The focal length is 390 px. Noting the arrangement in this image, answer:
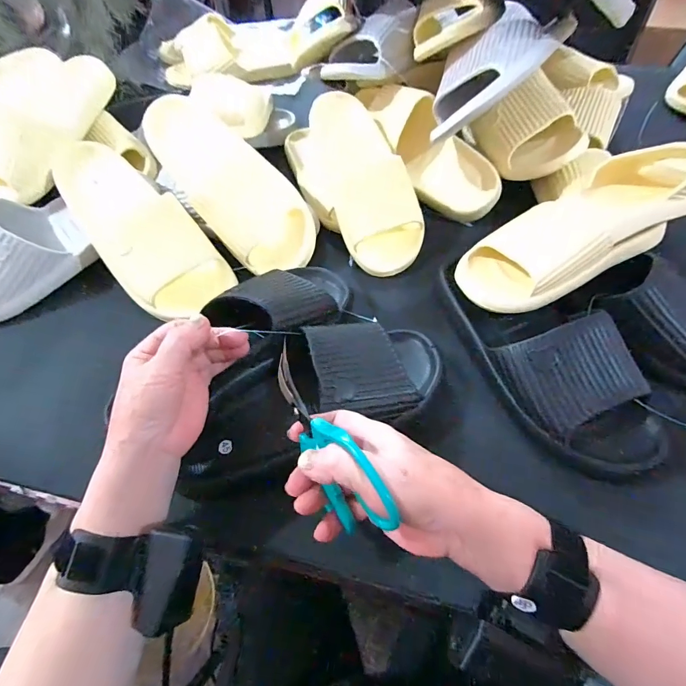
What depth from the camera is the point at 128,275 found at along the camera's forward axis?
0.45 m

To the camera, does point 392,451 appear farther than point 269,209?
No

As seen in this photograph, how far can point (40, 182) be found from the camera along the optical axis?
50.8cm

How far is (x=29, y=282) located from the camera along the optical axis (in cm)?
46.6

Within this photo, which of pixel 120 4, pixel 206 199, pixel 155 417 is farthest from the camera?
pixel 120 4

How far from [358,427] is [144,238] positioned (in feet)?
1.11

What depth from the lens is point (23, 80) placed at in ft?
1.79

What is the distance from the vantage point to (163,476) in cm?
29.3

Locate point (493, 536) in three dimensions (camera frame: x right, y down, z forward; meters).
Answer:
(0.084, 0.109, 0.211)

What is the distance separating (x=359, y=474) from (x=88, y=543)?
0.19m

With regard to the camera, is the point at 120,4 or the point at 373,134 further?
the point at 120,4

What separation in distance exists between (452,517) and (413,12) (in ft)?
2.05

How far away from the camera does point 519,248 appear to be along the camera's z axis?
0.41 meters

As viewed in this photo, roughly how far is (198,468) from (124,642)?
128 mm

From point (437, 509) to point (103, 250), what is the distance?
459mm

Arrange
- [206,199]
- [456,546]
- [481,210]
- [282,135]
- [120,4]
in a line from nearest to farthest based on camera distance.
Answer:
[456,546] → [206,199] → [481,210] → [282,135] → [120,4]

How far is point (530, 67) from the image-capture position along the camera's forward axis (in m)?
0.44

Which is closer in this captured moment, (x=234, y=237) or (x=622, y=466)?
(x=622, y=466)

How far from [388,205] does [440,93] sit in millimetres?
152

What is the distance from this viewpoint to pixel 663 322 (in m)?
0.38

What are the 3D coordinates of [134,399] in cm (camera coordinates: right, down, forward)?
(-14.6, 4.1, 27.5)

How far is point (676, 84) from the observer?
713 mm

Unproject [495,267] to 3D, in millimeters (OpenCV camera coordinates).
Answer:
(161, -78, 417)
